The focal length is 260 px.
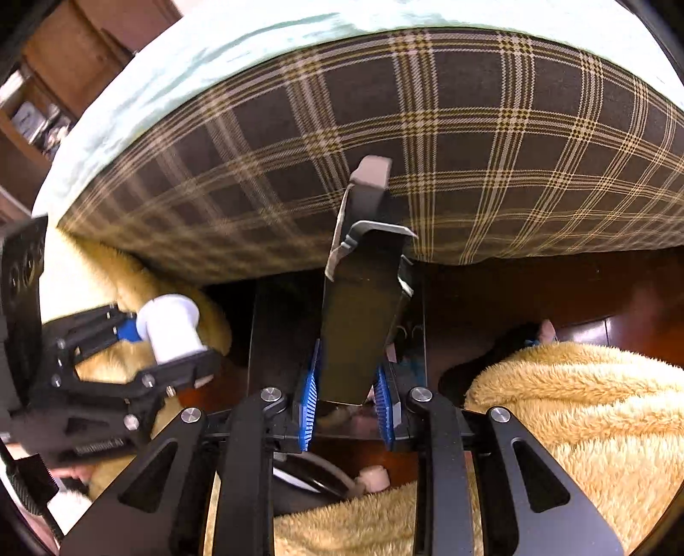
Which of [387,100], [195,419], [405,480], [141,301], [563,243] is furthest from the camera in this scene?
[405,480]

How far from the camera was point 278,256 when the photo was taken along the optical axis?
0.725ft

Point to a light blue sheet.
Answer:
(213, 56)

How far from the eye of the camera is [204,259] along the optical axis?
0.238 meters

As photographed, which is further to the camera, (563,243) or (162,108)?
(563,243)

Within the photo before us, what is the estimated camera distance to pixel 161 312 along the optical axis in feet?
0.478

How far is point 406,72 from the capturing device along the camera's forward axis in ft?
0.229

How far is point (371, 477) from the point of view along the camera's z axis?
350 millimetres

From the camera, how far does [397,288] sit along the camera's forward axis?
7.3 cm

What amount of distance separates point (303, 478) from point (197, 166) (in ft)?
1.172

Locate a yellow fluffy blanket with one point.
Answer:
(576, 427)

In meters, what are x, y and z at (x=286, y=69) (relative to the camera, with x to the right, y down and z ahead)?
(-0.020, -0.078, 0.072)

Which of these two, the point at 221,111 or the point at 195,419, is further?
the point at 221,111

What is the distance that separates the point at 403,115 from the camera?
87mm

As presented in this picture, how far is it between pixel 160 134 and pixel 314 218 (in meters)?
0.104

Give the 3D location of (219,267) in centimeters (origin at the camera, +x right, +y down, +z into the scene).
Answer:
(-12.9, -1.5, 26.0)

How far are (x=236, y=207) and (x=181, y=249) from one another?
0.359ft

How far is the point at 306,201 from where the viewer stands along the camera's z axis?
0.461ft

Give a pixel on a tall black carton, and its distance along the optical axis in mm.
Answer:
(364, 300), 77 mm

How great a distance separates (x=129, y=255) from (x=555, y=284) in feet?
2.146
